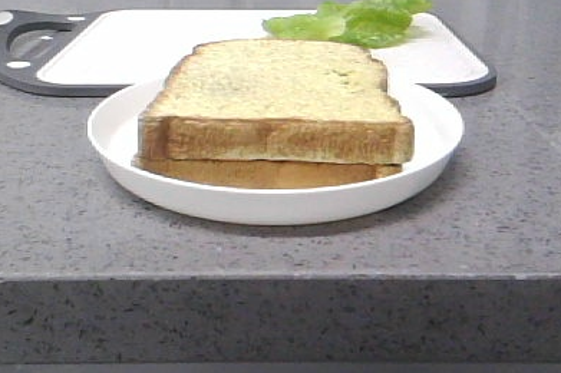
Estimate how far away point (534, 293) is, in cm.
26.2
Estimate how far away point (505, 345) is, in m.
0.272
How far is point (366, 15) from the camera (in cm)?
54.5
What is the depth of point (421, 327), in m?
0.268
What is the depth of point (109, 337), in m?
0.269
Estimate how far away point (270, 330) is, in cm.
26.8
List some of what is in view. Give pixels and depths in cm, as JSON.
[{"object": "green lettuce leaf", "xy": [370, 22], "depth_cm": 54.5}, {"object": "white round plate", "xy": [118, 121], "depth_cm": 37.8}]
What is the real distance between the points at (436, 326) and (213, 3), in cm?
65.5
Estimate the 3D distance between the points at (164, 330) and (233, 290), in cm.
3.2
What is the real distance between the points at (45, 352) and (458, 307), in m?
0.158
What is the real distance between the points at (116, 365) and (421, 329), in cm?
12.8
